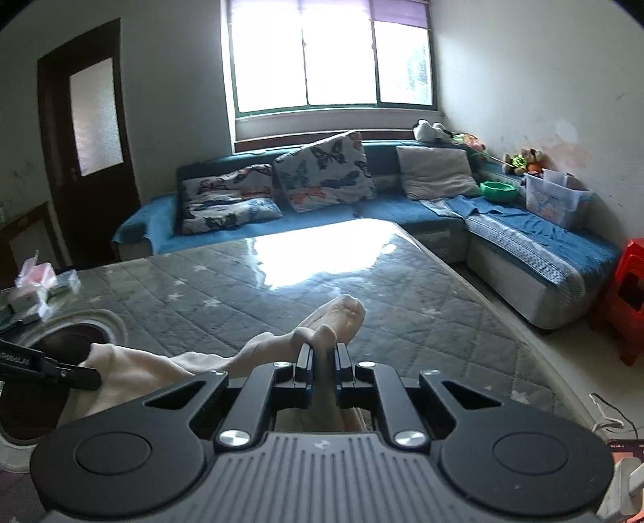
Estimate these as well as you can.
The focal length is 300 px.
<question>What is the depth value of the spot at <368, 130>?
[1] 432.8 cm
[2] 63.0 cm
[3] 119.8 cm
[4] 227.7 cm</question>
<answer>4</answer>
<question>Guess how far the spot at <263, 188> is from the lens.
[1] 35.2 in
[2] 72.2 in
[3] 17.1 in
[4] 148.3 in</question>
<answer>2</answer>
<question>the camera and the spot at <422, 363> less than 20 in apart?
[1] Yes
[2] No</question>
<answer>1</answer>
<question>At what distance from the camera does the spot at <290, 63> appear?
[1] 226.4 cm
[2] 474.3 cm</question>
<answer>1</answer>
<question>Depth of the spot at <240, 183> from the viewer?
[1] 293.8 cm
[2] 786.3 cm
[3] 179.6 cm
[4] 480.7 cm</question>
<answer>3</answer>
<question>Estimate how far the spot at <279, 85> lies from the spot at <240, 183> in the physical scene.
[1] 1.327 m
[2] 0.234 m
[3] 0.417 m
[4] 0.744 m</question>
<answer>1</answer>
